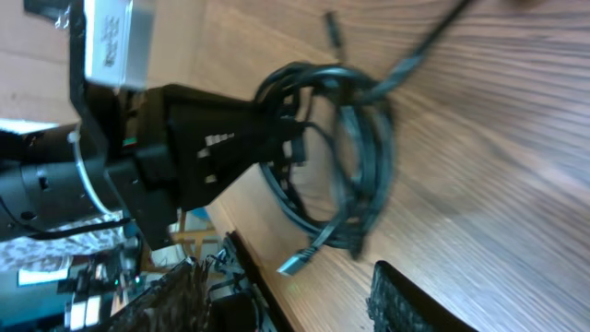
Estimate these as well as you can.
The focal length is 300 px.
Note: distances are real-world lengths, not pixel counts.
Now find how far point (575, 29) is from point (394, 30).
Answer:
14.7 centimeters
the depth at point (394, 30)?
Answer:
31.2 centimeters
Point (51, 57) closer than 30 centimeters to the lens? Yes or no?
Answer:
no
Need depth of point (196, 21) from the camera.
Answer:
72.0 centimeters
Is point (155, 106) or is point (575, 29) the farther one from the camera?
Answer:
point (575, 29)
